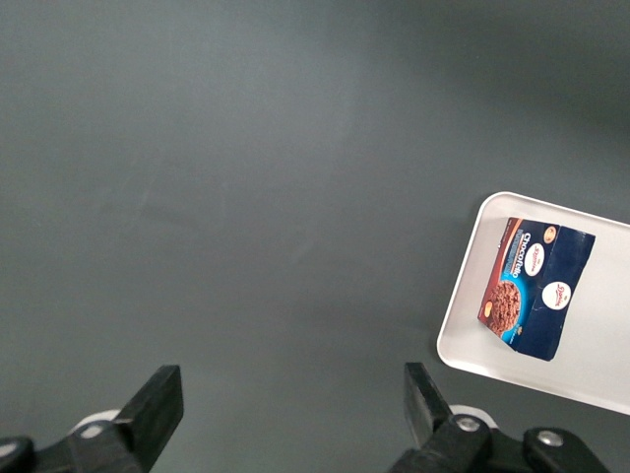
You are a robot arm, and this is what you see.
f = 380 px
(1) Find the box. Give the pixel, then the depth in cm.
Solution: (537, 289), 43 centimeters
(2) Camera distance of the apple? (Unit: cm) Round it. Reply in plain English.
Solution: I'd need a view that shows the apple, and this one doesn't.
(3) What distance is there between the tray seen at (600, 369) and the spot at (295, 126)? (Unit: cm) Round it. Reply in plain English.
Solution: It comes to 56 centimeters.
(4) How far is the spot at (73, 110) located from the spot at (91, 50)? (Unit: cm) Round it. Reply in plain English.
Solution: Just about 9 centimeters.
